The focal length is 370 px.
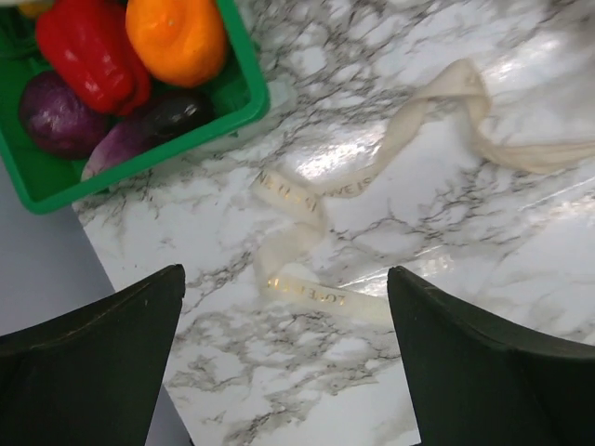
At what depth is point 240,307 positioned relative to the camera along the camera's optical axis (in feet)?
1.180

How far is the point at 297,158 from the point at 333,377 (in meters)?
0.211

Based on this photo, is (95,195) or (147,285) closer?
(147,285)

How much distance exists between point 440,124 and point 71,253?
387 mm

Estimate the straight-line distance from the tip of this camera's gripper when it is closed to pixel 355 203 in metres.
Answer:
0.179

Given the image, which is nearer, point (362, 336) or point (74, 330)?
point (74, 330)

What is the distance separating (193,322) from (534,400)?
35.8 centimetres

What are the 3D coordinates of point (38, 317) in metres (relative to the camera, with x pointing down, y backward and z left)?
(0.084, -0.336, 0.244)

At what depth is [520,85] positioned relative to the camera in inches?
10.63

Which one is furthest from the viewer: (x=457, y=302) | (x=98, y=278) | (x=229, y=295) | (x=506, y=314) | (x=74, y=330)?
(x=98, y=278)

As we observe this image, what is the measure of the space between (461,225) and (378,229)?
67mm

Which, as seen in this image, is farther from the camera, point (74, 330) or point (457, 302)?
point (457, 302)

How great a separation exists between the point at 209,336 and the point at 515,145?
0.328 meters

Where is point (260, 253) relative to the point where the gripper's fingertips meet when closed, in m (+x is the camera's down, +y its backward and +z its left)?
(0.006, -0.195, 0.031)

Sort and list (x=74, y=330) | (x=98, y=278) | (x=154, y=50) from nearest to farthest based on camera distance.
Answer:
(x=74, y=330)
(x=154, y=50)
(x=98, y=278)

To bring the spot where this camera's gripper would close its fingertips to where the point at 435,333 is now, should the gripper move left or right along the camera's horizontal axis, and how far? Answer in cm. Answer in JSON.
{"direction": "right", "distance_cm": 4.3}

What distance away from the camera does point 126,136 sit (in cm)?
30.7

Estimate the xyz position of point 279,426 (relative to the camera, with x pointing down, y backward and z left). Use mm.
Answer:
(206, -374, 21)

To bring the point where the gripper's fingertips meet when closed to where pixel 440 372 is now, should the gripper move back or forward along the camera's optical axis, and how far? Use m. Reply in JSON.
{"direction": "back", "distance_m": 0.054}

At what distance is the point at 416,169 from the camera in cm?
29.8

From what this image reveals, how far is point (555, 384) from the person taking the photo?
5.3cm

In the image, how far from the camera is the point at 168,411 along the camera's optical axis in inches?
16.11

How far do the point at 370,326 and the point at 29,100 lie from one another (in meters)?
0.355

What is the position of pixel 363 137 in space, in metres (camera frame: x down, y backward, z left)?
(-0.075, -0.303, -0.053)

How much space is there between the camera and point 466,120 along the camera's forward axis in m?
0.283

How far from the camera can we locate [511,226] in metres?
0.289

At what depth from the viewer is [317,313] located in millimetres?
342
